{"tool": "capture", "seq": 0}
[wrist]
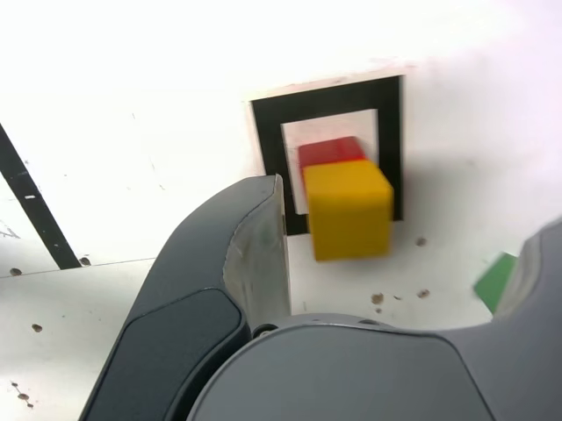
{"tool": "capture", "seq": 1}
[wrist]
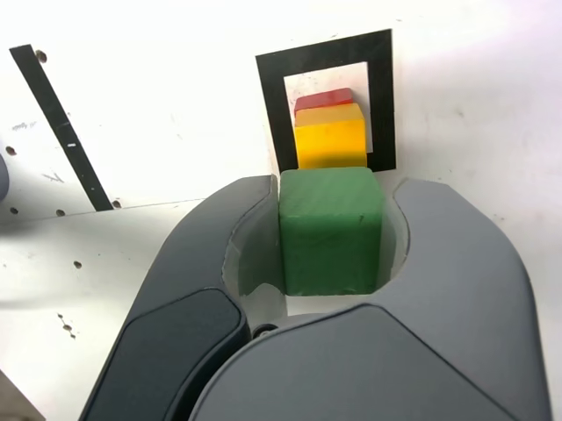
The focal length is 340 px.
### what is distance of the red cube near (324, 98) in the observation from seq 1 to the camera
24.9 cm or so.

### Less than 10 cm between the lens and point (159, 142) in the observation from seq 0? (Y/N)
N

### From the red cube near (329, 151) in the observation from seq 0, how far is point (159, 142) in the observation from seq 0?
Close to 11.7 cm.

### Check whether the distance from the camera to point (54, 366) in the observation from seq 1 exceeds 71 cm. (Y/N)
N

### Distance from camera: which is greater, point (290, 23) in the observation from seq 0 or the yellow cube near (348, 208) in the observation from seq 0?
Point (290, 23) in the observation from seq 0 lies farther out.

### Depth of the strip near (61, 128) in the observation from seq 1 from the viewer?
It's roughly 29.6 cm from the lens.

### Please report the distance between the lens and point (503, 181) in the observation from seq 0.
About 24.7 cm from the camera.

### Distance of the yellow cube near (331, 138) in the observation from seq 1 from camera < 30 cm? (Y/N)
Y

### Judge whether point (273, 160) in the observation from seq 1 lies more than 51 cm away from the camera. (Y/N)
N

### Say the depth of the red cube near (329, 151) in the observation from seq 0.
21.7 cm.

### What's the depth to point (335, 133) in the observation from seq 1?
It's 19.4 cm away.

